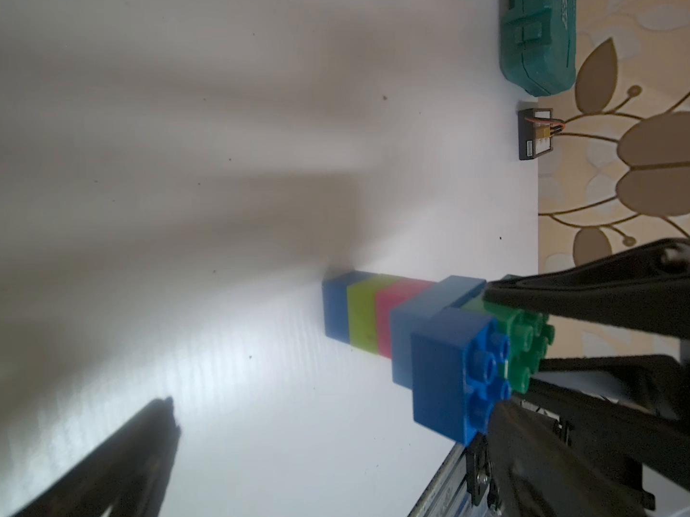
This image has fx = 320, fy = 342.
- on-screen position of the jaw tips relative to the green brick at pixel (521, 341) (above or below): below
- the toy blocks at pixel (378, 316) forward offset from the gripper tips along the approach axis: 6 centimeters
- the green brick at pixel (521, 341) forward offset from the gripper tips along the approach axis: 3 centimeters
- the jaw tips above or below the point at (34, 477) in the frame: above
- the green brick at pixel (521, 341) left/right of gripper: right
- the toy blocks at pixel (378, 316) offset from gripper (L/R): 2 centimeters right
